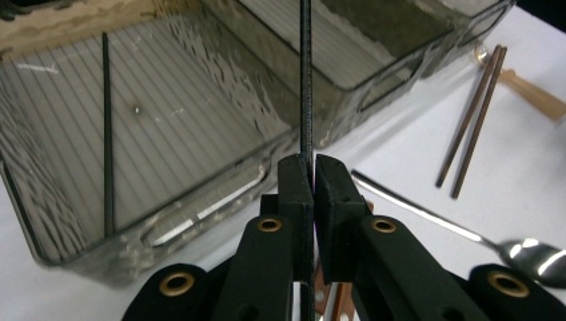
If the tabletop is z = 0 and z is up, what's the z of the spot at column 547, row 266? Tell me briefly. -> It's 15 millimeters up.
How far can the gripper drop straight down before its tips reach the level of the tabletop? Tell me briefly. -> I'd estimate 115 millimeters.
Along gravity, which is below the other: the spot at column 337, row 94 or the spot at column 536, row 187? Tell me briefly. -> The spot at column 536, row 187 is lower.
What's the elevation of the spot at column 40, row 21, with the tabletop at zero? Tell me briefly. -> Its height is 16 millimeters.
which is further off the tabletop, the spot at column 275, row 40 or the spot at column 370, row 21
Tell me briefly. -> It's the spot at column 275, row 40.
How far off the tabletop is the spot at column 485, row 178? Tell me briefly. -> Its height is 0 millimeters.
